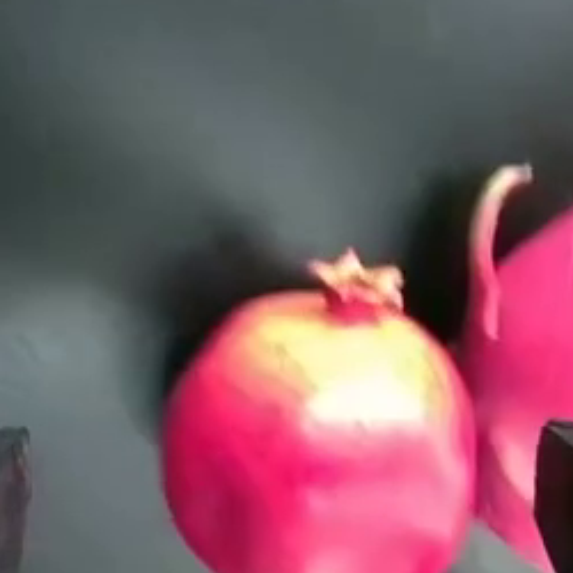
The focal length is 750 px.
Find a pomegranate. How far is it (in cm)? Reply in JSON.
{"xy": [317, 493], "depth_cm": 16.9}
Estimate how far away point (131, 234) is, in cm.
21.0
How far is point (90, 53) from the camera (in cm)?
19.6
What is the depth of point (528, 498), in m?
0.190
